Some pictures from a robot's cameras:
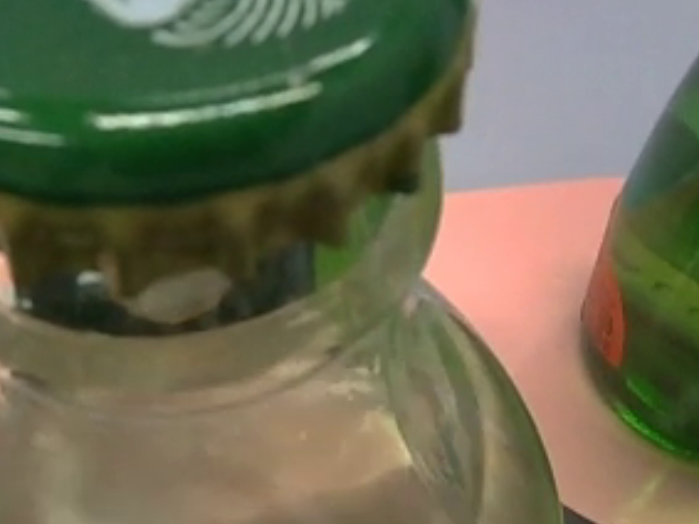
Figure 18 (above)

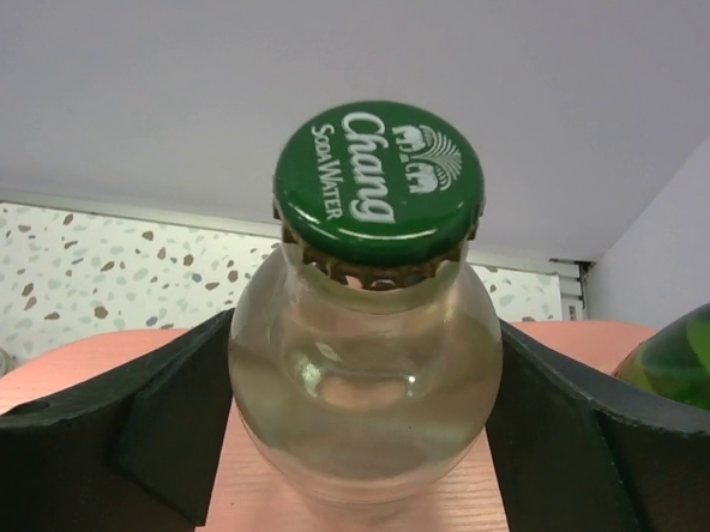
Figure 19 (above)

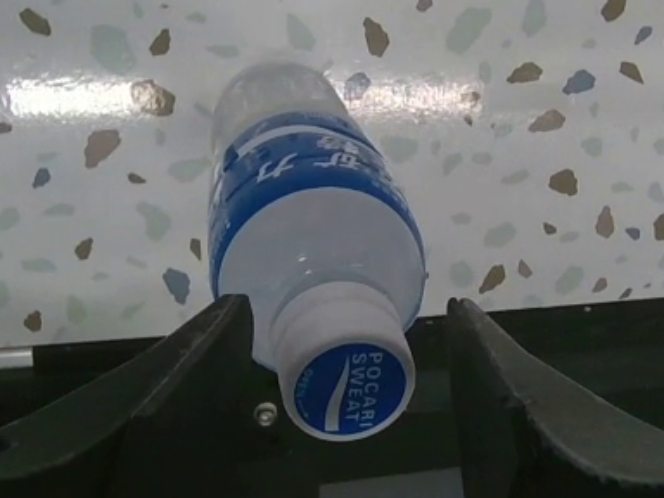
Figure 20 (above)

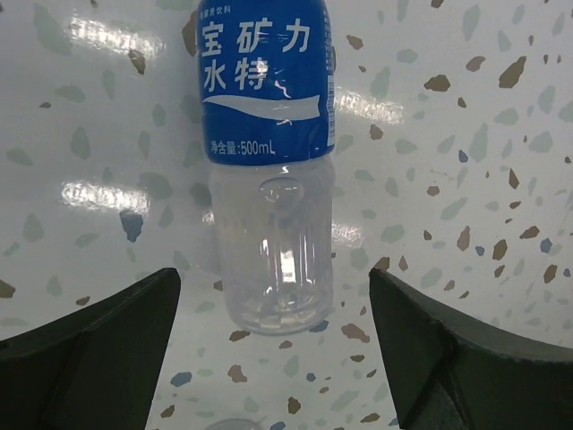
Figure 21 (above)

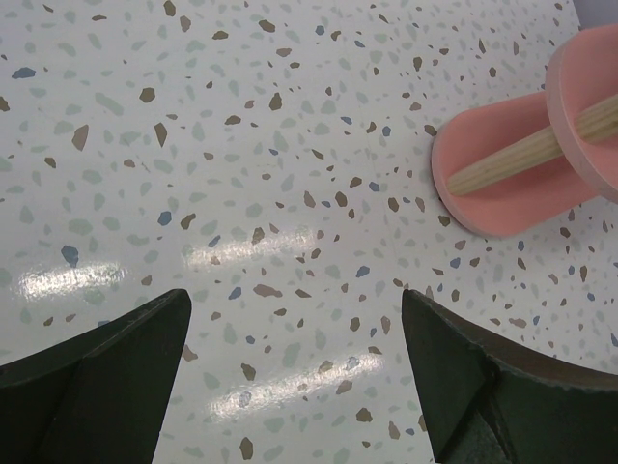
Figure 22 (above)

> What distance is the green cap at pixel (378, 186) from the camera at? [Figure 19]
6.3 cm
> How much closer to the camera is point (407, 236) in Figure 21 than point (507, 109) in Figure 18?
39.7 cm
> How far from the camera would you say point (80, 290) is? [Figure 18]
5.8 cm
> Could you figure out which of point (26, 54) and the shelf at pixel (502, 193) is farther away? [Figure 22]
the shelf at pixel (502, 193)
